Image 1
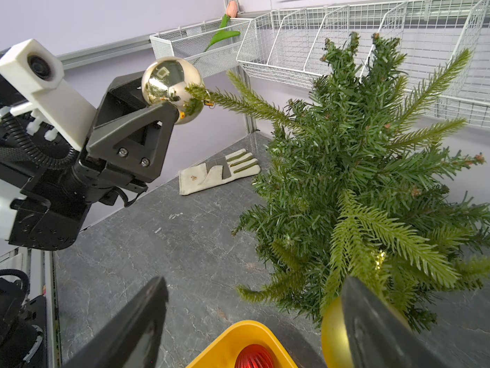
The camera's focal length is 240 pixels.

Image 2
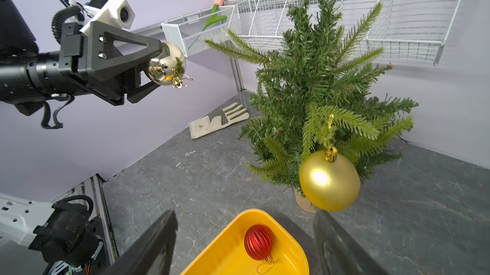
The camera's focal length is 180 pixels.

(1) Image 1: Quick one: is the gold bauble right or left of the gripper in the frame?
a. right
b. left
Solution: b
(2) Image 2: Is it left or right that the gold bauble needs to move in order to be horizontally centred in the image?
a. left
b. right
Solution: a
